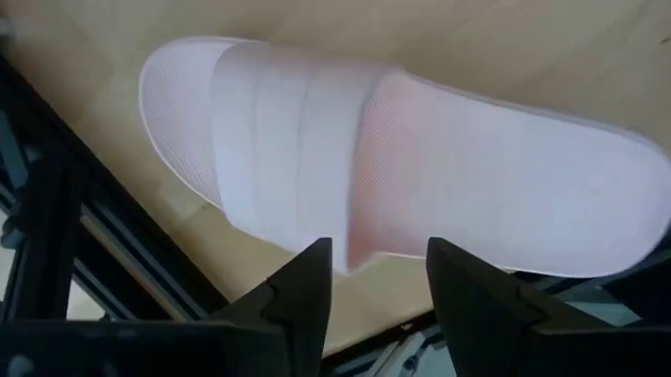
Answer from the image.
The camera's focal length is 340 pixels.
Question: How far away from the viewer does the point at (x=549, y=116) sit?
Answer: about 13.8 centimetres

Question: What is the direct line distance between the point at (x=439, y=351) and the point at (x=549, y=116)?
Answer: about 16.7 centimetres

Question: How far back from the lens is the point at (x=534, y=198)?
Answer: about 15.3 centimetres

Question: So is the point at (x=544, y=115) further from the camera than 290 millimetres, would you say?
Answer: no

